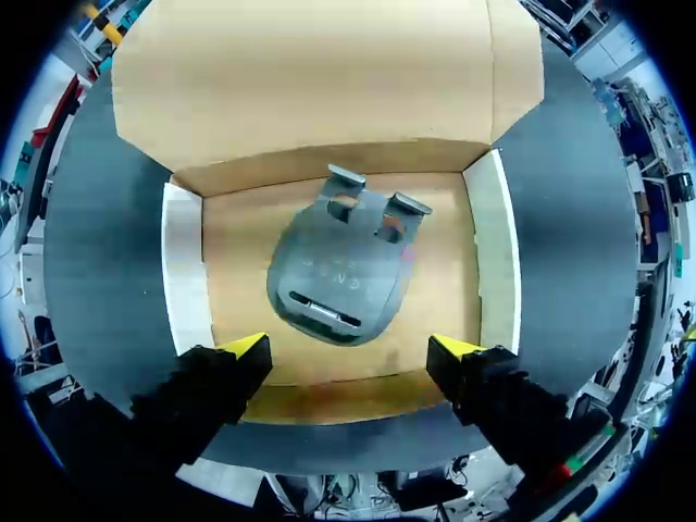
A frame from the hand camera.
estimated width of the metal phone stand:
3.1 inches
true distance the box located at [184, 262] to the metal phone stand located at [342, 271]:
3.8 inches
